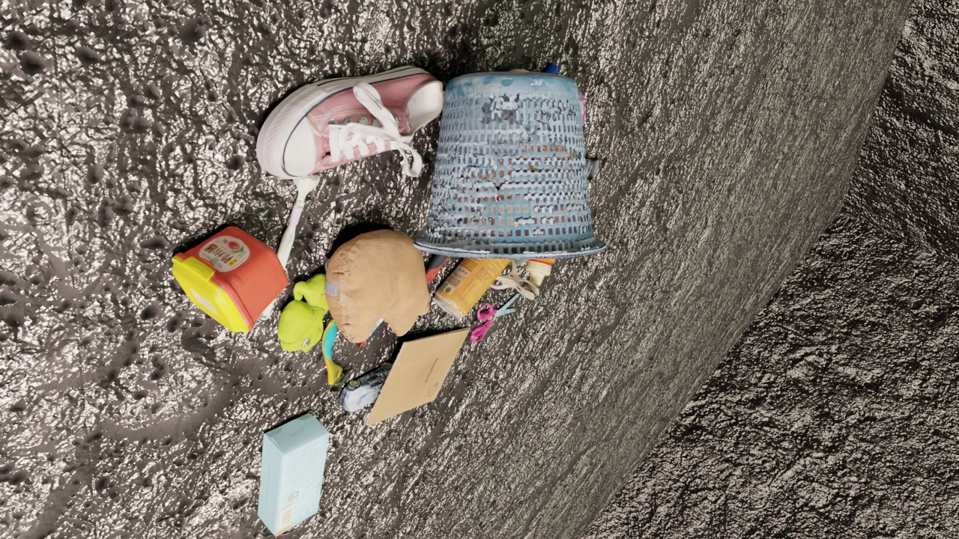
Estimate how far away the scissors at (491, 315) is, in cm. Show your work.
Opposite edges: (469, 340), (520, 295)
True size across the view: about 12.1 cm
Apparent size = sqrt((520 - 469)^2 + (340 - 295)^2) = 68 px
Focal length: about 690 px
Depth = focal length * true size / apparent size = 690 * 12.1 / 68 = 122.8 cm
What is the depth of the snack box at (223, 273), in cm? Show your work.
Opposite edges: (175, 254), (256, 320)
True size across the view: about 10.7 cm
Apparent size = sqrt((256 - 175)^2 + (320 - 254)^2) = 104 px
Depth = focal length * true size / apparent size = 690 * 10.7 / 104 = 71.0 cm
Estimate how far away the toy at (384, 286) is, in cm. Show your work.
Opposite edges: (363, 233), (363, 342)
True size across the view: about 14.3 cm
Apparent size = 342 - 233 = 109 px
Depth = focal length * true size / apparent size = 690 * 14.3 / 109 = 90.5 cm
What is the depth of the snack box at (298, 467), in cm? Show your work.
Opposite edges: (298, 416), (288, 530)
True size across the view: about 16.2 cm
Apparent size = sqrt((298 - 288)^2 + (530 - 416)^2) = 114 px
Depth = focal length * true size / apparent size = 690 * 16.2 / 114 = 98.1 cm
